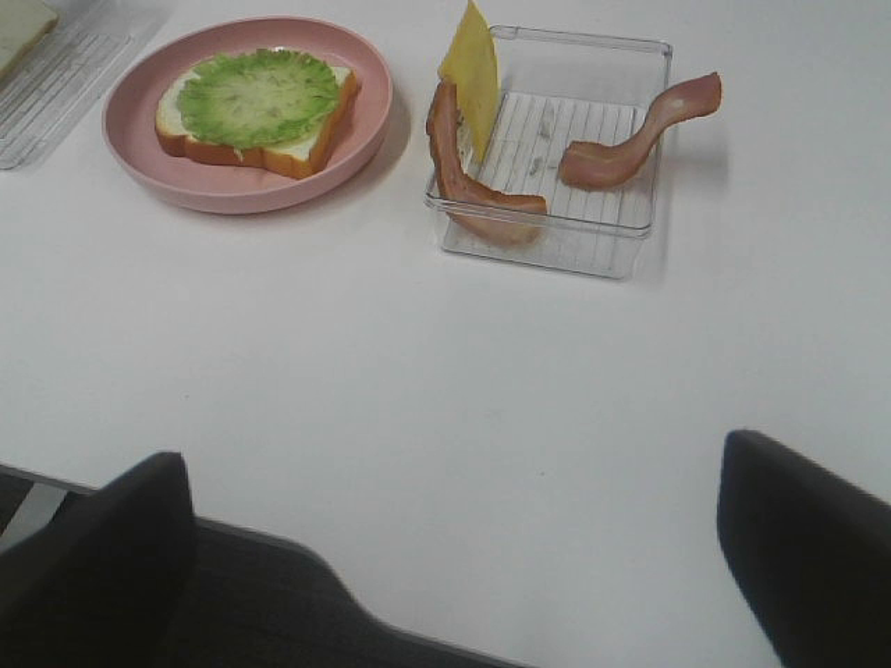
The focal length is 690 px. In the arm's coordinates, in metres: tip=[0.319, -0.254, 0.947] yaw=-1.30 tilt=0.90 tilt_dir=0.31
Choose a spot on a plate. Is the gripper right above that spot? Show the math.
Plate: at (215, 188)
Spot straight below the gripper: (459, 631)
Gap right in the picture ≈ -0.161 m
Gap up in the picture ≈ 0.277 m
Picture right, in the arm's axes = (cos(yaw), sin(yaw)) = (cos(-1.30), sin(-1.30)) = (0.267, -0.964)
Picture up, in the arm's axes = (-sin(yaw), cos(yaw)) = (0.964, 0.267)
Move = gap right * picture right + gap up * picture up = -0.161 * (0.267, -0.964) + 0.277 * (0.964, 0.267) = (0.224, 0.229) m
Goal = tip + move = (0.319, -0.254) + (0.224, 0.229) = (0.543, -0.025) m
Distance to move = sqrt(0.224^2 + 0.229^2) = 0.320 m
Lined up (within 0.02 m)? 0.320 >= 0.02, so no
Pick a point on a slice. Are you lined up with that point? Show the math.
Slice: at (265, 110)
Spot straight below the gripper: (459, 631)
Gap right in the picture ≈ -0.126 m
Gap up in the picture ≈ 0.326 m
Picture right, in the arm's axes = (cos(yaw), sin(yaw)) = (cos(-1.30), sin(-1.30)) = (0.267, -0.964)
Picture up, in the arm's axes = (-sin(yaw), cos(yaw)) = (0.964, 0.267)
Move = gap right * picture right + gap up * picture up = -0.126 * (0.267, -0.964) + 0.326 * (0.964, 0.267) = (0.281, 0.209) m
Goal = tip + move = (0.319, -0.254) + (0.281, 0.209) = (0.600, -0.045) m
Distance to move = sqrt(0.281^2 + 0.209^2) = 0.350 m
Lined up (within 0.02 m)? 0.350 >= 0.02, so no
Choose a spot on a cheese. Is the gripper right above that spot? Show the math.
Cheese: at (471, 66)
Spot straight below the gripper: (459, 631)
Gap right in the picture ≈ 0.014 m
Gap up in the picture ≈ 0.330 m
Picture right, in the arm's axes = (cos(yaw), sin(yaw)) = (cos(-1.30), sin(-1.30)) = (0.267, -0.964)
Picture up, in the arm's axes = (-sin(yaw), cos(yaw)) = (0.964, 0.267)
Move = gap right * picture right + gap up * picture up = 0.014 * (0.267, -0.964) + 0.330 * (0.964, 0.267) = (0.322, 0.075) m
Goal = tip + move = (0.319, -0.254) + (0.322, 0.075) = (0.641, -0.179) m
Distance to move = sqrt(0.322^2 + 0.075^2) = 0.331 m
Lined up (within 0.02 m)? 0.331 >= 0.02, so no
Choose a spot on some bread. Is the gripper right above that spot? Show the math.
Bread: at (298, 159)
Spot straight below the gripper: (459, 631)
Gap right in the picture ≈ -0.101 m
Gap up in the picture ≈ 0.286 m
Picture right, in the arm's axes = (cos(yaw), sin(yaw)) = (cos(-1.30), sin(-1.30)) = (0.267, -0.964)
Picture up, in the arm's axes = (-sin(yaw), cos(yaw)) = (0.964, 0.267)
Move = gap right * picture right + gap up * picture up = -0.101 * (0.267, -0.964) + 0.286 * (0.964, 0.267) = (0.249, 0.174) m
Goal = tip + move = (0.319, -0.254) + (0.249, 0.174) = (0.568, -0.080) m
Distance to move = sqrt(0.249^2 + 0.174^2) = 0.304 m
Lined up (within 0.02 m)? 0.304 >= 0.02, so no
